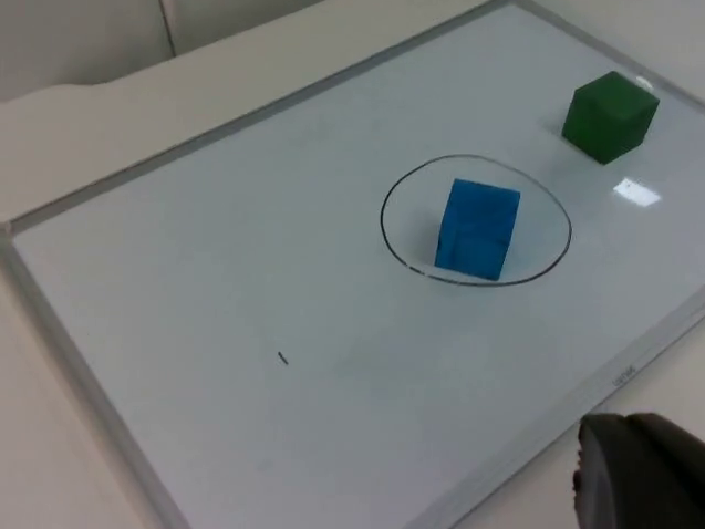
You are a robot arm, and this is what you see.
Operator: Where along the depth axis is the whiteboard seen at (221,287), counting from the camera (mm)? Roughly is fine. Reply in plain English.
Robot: Maybe 498mm.
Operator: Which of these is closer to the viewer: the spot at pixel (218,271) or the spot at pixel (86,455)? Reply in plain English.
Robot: Should be the spot at pixel (86,455).
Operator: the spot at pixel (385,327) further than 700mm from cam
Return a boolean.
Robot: false
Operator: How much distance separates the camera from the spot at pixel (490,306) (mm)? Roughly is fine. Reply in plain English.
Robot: Depth: 486mm.
